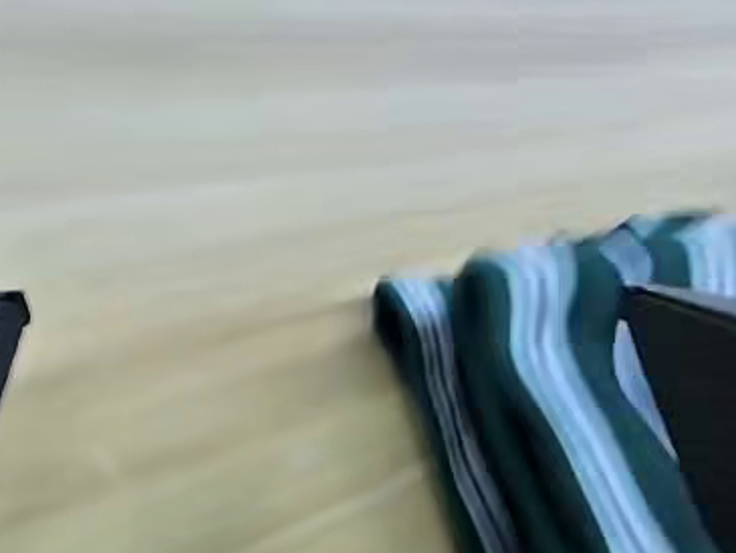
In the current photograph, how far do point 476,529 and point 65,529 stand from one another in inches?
3.55

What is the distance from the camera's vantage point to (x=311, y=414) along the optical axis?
0.152 meters

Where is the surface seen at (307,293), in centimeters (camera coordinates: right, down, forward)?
(-1.8, 0.5, 17.9)

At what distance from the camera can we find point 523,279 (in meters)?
0.175

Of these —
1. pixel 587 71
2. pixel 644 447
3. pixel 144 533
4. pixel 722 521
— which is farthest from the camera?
pixel 587 71

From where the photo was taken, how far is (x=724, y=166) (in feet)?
1.085

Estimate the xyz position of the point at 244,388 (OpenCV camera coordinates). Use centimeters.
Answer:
(-3.1, 2.8, 14.9)

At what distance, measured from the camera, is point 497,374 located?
0.537 feet

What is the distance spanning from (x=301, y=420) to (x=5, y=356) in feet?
0.265

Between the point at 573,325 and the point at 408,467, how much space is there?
2.52 inches

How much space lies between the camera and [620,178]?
0.291 m

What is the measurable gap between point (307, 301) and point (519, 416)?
6.4 centimetres

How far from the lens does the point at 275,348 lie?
0.528 feet

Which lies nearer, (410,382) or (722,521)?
(722,521)

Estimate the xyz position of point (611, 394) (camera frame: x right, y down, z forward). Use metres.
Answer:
(0.062, 0.031, 0.170)

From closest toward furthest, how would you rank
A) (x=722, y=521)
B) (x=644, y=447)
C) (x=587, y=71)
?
(x=722, y=521) < (x=644, y=447) < (x=587, y=71)

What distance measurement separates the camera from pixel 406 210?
22.5 cm

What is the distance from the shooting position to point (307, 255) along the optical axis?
19.1 cm

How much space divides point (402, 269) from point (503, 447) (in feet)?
0.221

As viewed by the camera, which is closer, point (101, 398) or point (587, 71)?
point (101, 398)

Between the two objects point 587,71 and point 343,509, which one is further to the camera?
point 587,71

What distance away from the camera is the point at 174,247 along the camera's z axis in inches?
6.80

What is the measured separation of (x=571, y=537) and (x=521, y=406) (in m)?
0.031
